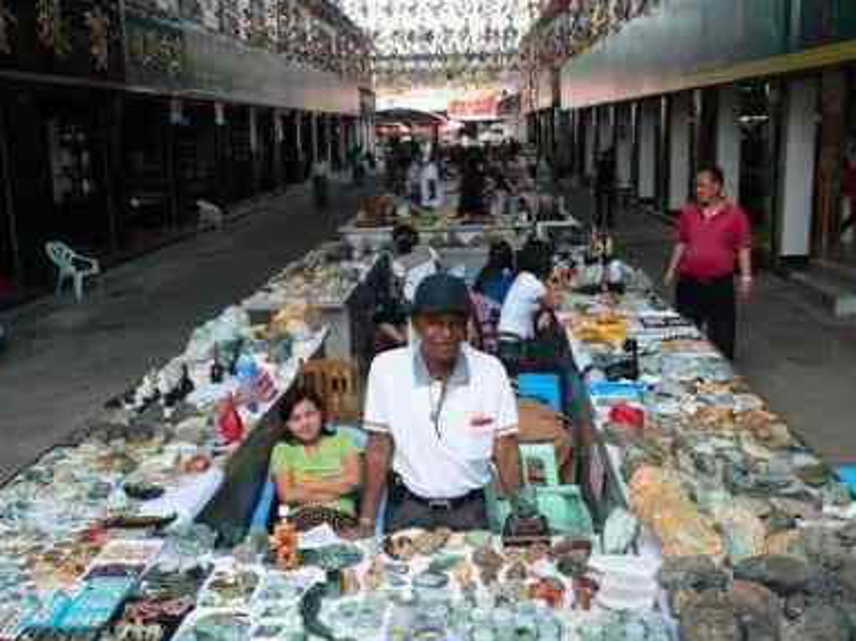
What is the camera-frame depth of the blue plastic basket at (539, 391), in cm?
721.1
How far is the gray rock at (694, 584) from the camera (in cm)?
319.5
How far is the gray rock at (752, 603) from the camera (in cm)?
303.1
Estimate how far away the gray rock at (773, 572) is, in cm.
319.5
